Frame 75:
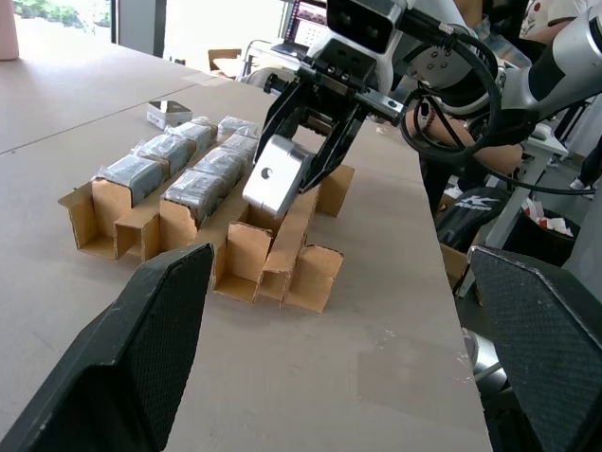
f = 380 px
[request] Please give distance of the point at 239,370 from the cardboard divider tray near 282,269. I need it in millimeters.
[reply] 58
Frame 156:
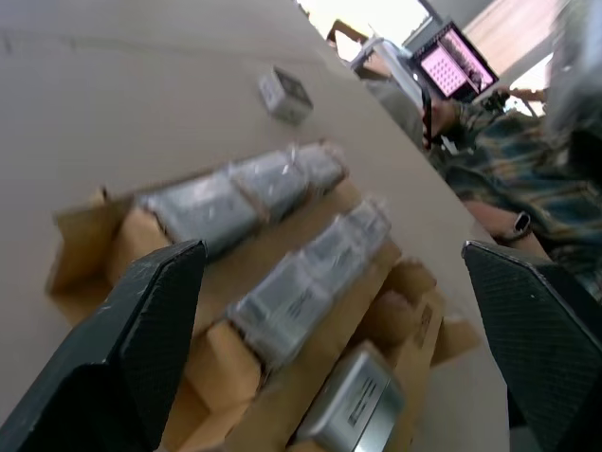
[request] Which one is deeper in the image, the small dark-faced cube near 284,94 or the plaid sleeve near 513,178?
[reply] plaid sleeve
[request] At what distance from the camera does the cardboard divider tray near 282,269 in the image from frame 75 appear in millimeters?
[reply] 214
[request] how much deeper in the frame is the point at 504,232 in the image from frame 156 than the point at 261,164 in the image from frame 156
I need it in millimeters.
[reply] 522
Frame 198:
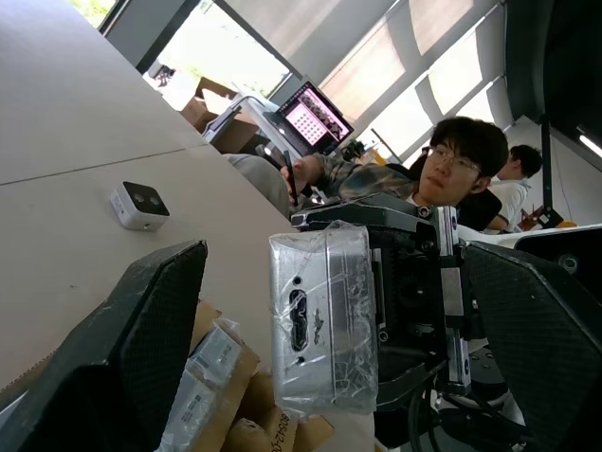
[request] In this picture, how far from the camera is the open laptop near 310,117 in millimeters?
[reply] 1543
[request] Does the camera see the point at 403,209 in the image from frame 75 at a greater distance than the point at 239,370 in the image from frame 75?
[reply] yes
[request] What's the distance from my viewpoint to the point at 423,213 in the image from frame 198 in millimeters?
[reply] 166
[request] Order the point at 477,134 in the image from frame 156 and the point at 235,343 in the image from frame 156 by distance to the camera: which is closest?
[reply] point at 235,343 in the image from frame 156
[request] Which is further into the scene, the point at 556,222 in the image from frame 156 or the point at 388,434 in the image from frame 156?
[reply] point at 556,222 in the image from frame 156
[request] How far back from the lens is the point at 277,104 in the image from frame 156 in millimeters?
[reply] 339
